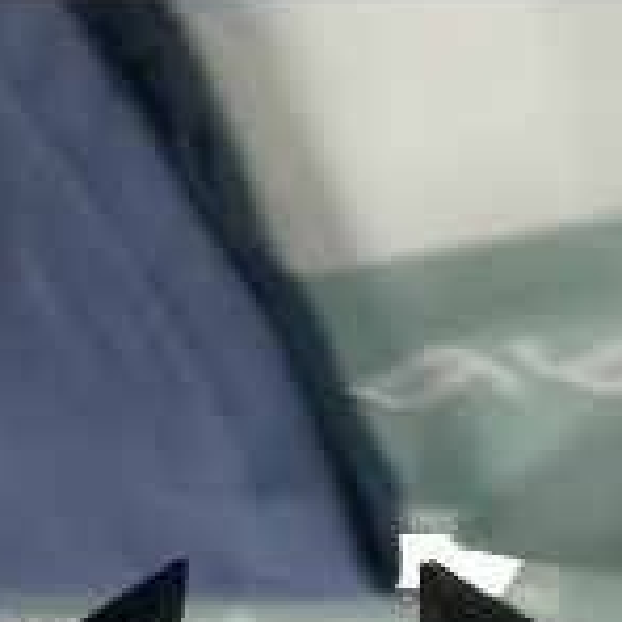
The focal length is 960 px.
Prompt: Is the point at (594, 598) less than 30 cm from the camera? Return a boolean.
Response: True

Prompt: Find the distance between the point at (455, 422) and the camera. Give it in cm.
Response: Roughly 15.8 cm.

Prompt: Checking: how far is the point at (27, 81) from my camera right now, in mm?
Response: That's 179 mm.

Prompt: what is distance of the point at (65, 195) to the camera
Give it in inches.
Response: Approximately 7.4 in.

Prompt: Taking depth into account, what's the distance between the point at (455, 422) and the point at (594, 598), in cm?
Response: Around 3.8 cm.

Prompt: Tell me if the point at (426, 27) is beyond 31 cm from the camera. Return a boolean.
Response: False

